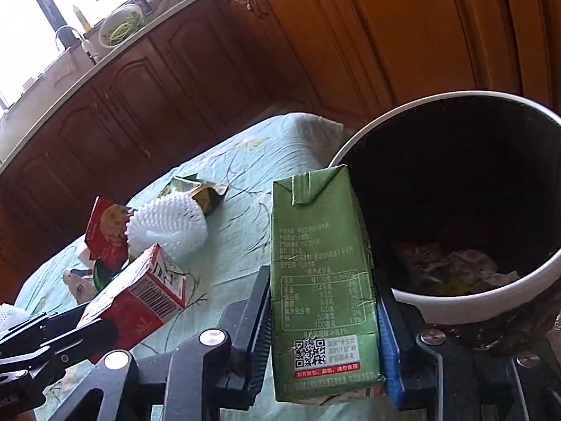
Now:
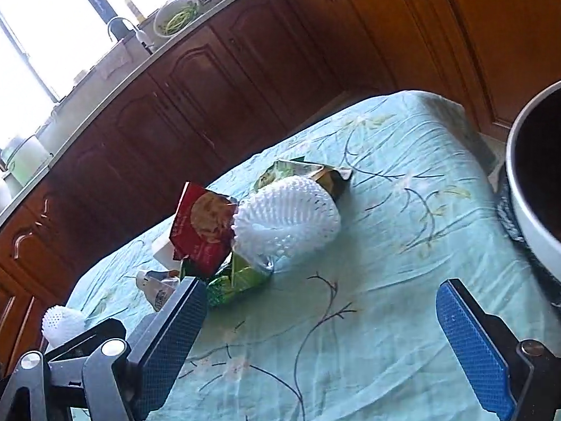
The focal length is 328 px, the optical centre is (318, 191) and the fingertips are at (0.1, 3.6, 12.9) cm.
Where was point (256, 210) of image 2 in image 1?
[142, 220]
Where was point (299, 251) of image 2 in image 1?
[177, 254]
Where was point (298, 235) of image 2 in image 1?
[175, 240]
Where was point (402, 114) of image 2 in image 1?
[275, 137]
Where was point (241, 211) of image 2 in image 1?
[131, 221]
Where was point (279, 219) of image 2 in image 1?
[159, 227]
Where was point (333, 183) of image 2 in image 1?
[209, 198]
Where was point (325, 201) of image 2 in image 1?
[194, 213]
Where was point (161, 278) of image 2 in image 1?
[81, 275]
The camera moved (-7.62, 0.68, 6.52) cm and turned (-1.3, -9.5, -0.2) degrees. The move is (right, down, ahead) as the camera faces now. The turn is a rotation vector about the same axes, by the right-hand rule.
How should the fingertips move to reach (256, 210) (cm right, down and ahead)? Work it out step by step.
Same point in image 1: (142, 220)
Lens distortion: too large to triangulate
Estimated depth ≈ 24.4 cm
Right of the camera = (x - centre x) · depth / focal length = (256 - 318) · 24.4 / 328 = -4.6 cm
Down from the camera = (y - centre y) · depth / focal length = (210 - 191) · 24.4 / 328 = 1.4 cm
From the fingertips = (right, down, depth) - fingertips = (-4.6, 1.4, 24.4) - (0.1, 3.6, 12.9) = (-4.7, -2.2, 11.5) cm
Would the fingertips close on that exact spot? no
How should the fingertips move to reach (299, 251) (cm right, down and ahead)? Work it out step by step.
Same point in image 1: (177, 254)
Lens distortion: too large to triangulate
Estimated depth ≈ 26.2 cm
Right of the camera = (x - centre x) · depth / focal length = (299 - 318) · 26.2 / 328 = -1.5 cm
Down from the camera = (y - centre y) · depth / focal length = (251 - 191) · 26.2 / 328 = 4.8 cm
From the fingertips = (right, down, depth) - fingertips = (-1.5, 4.8, 26.2) - (0.1, 3.6, 12.9) = (-1.6, 1.2, 13.3) cm
Would the fingertips close on that exact spot? no
